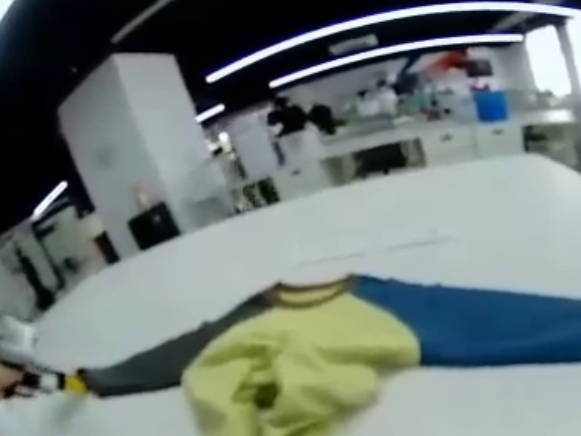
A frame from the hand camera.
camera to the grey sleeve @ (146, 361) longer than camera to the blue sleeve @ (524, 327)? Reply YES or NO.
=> YES
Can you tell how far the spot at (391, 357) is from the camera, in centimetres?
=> The depth of the spot at (391, 357) is 28.2 centimetres.
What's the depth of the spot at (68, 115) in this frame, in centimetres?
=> From the viewpoint of this photo, the spot at (68, 115) is 279.3 centimetres away.
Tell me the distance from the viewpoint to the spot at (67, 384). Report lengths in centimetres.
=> From the lens, the spot at (67, 384) is about 41.3 centimetres away.
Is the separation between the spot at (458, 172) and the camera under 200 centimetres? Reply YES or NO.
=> YES
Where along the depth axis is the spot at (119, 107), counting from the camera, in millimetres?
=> The depth of the spot at (119, 107) is 2644 millimetres.
